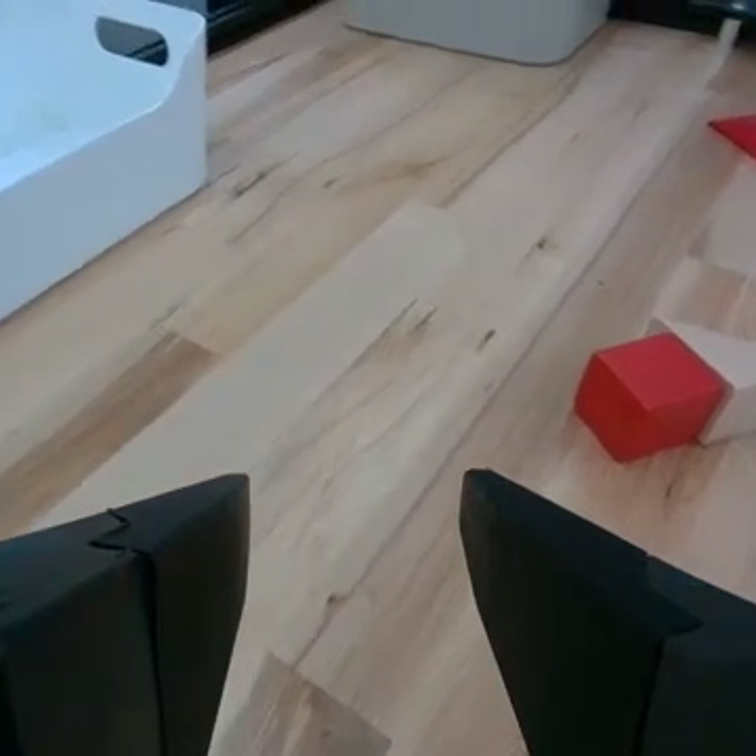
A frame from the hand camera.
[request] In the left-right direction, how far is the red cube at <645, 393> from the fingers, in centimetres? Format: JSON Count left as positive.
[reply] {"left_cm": -10}
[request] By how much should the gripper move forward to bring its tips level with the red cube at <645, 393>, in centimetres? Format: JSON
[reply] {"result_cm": 11}
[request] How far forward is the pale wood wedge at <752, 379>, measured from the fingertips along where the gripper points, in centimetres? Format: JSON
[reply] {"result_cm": 11}
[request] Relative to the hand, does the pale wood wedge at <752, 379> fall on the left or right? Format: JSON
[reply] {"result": "right"}
